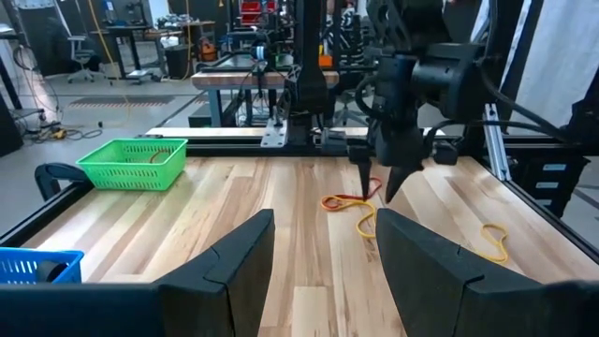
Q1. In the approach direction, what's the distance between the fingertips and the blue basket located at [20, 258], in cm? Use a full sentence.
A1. The approach-axis offset between the TCP and the blue basket located at [20, 258] is 15.7 centimetres.

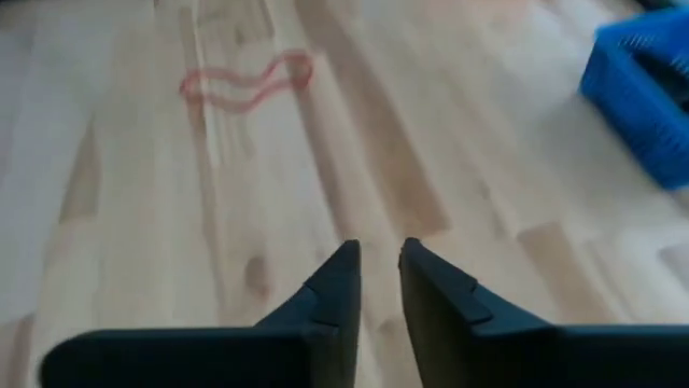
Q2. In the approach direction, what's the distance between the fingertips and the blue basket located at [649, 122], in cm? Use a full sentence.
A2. The approach-axis offset between the TCP and the blue basket located at [649, 122] is 17.9 centimetres.

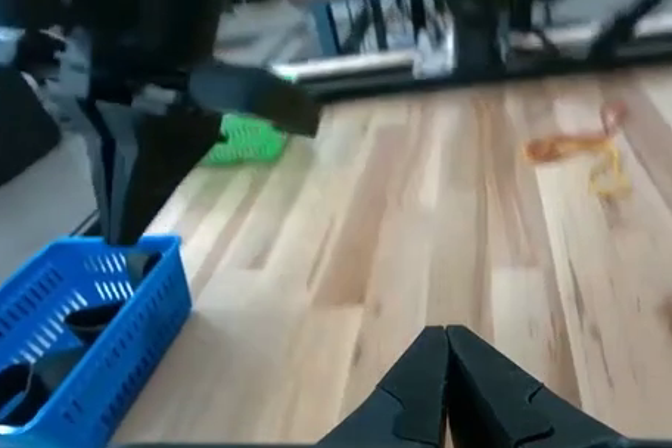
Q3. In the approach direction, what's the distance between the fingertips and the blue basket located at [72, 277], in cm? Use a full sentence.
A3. The approach-axis offset between the TCP and the blue basket located at [72, 277] is 23.3 centimetres.

